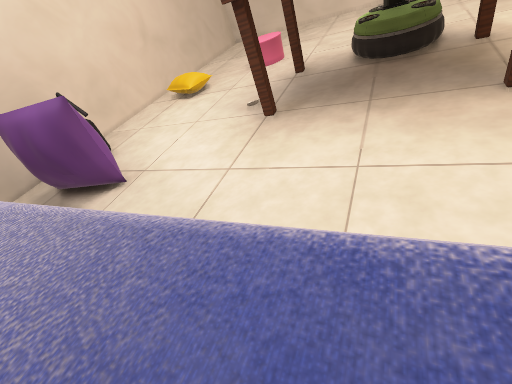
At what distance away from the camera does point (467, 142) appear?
969 mm

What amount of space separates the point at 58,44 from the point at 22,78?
16.12 inches

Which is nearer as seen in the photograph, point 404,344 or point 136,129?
point 404,344

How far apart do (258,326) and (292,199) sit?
2.757 ft

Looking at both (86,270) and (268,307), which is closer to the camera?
(268,307)

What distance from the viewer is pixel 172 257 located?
0.263 metres

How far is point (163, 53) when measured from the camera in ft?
9.804

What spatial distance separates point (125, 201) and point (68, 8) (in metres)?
1.863

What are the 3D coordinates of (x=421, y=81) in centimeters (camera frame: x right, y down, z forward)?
(88.6, -59.2, 143.4)

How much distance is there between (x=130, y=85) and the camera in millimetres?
2630

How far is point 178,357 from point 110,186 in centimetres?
161.0

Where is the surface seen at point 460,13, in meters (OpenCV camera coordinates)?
(1.619, -1.413, 2.120)

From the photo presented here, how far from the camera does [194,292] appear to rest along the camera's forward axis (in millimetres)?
223

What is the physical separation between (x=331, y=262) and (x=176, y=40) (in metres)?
3.617

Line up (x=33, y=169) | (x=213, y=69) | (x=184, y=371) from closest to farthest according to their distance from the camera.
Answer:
(x=184, y=371) → (x=33, y=169) → (x=213, y=69)

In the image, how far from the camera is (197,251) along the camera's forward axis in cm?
25.9

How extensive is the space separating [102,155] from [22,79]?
1.093m

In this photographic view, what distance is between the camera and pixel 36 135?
4.302ft

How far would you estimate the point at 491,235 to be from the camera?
0.682 m

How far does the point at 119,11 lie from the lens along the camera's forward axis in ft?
8.232

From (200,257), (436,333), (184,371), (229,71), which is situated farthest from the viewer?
(229,71)

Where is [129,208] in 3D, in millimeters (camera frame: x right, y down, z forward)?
(-621, 81, 1316)
